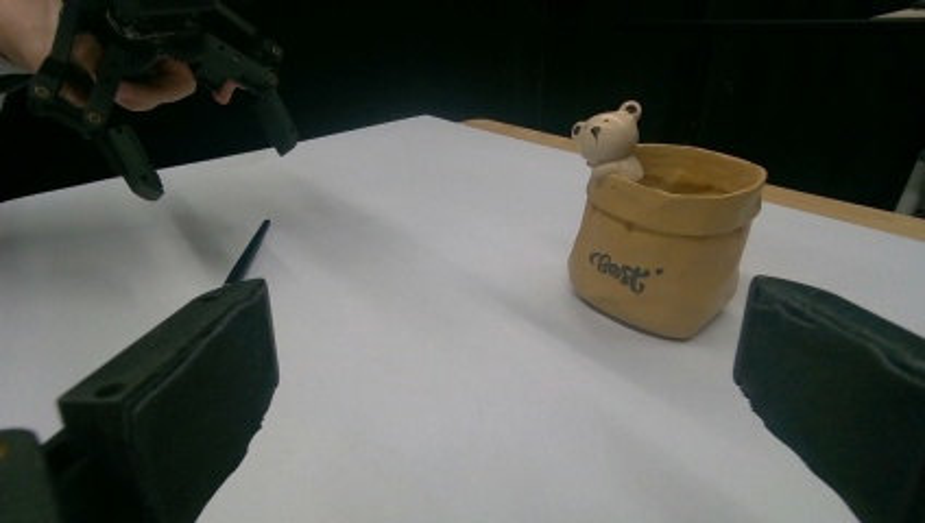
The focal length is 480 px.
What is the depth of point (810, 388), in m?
0.073
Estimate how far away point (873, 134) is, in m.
1.457
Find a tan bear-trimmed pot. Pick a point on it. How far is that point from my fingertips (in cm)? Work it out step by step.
Where the fingertips would meet: at (499, 288), depth ≈ 11.2 cm
Tan bear-trimmed pot: at (666, 223), depth ≈ 20.7 cm
Ahead = object depth - fingertip depth = 20.7 - 11.2 = 9.5 cm
Right of the fingertips ≈ 8.1 cm
Down from the fingertips ≈ -2.3 cm
Straight-line distance = √(ahead² + right² + down²) = √(9.5² + 8.1² + (-2.3)²) = 12.7 cm
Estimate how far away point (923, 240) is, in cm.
34.3
